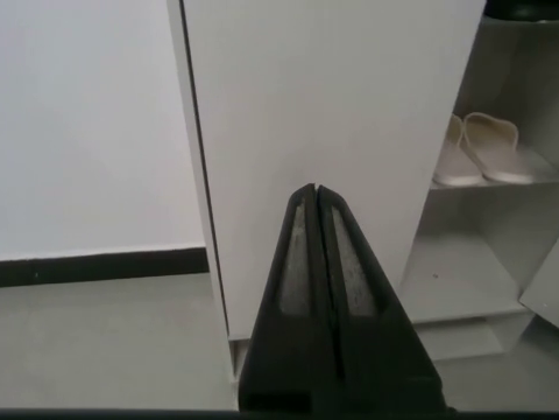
Tell which is farther away: the spot at pixel (404, 166) or the spot at pixel (21, 330).
Answer:
the spot at pixel (21, 330)
farther from camera: the spot at pixel (54, 327) than the spot at pixel (112, 68)?
Answer:
yes
Compute the depth of the spot at pixel (119, 237) in camera coordinates. [centimeters] No need to be exact.
Answer:
70 centimetres
please estimate depth for the spot at pixel (46, 42)
[centimeters] No need to be exact.
Answer:
50 centimetres
